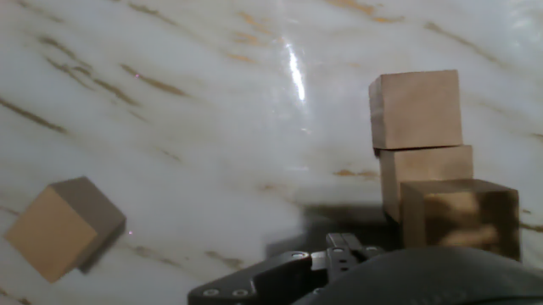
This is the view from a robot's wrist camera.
the spot at (187,274) depth estimate: 37.6 cm
the spot at (14,87) camera distance: 37.9 cm
depth to the spot at (509,141): 35.2 cm
the spot at (1,137) / the spot at (509,141) distance: 48.7 cm
point-to-point distance the spot at (462,114)–the spot at (273,32): 19.1 cm
